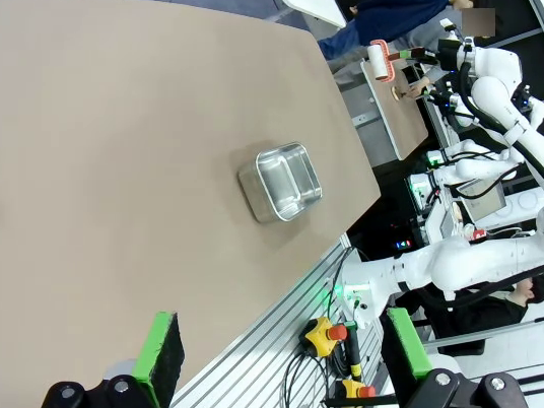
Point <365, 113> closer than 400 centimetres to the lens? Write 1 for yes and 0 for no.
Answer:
1
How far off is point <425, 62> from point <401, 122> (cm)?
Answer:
136.3
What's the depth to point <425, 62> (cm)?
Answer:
91.6
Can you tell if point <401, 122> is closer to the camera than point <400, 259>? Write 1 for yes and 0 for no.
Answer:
0
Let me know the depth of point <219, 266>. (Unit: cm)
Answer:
55.0
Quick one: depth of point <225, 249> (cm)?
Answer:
57.3
